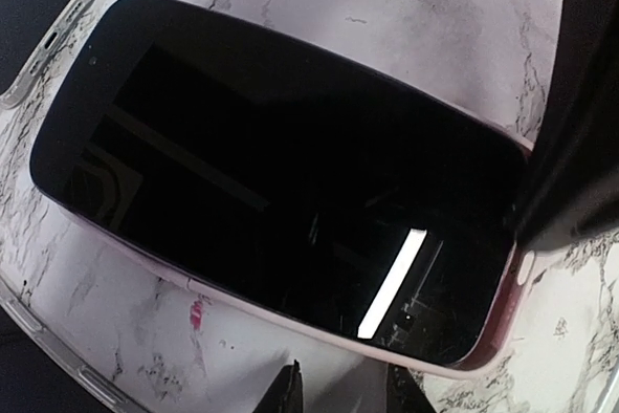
<question>In the end effector's frame, what displacement reaches the smartphone at (312,194)?</question>
<answer>0.8 cm to the left, 5.1 cm up and 1.8 cm forward</answer>
